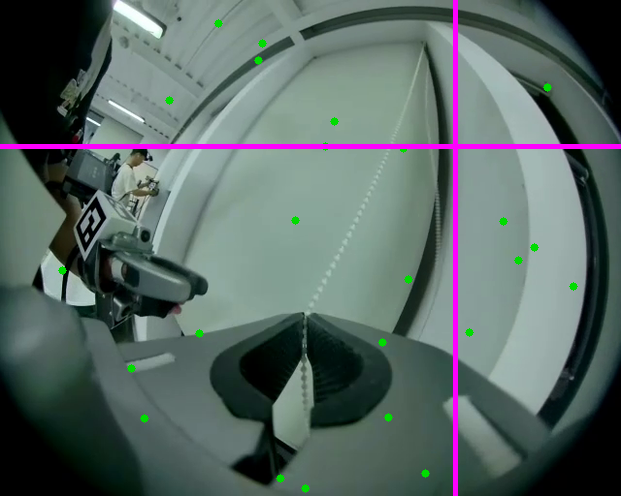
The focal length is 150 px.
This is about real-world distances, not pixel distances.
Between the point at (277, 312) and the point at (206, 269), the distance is 12.1 inches.
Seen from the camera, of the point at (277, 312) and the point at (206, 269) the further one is the point at (206, 269).
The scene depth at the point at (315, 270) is 10.2 inches.
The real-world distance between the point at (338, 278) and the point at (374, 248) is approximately 3.1 inches.
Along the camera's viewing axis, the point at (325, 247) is 10.3 inches out.
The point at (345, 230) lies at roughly 10.0 inches from the camera.
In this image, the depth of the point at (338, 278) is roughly 9.5 inches.
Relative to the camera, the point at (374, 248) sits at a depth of 9.0 inches.
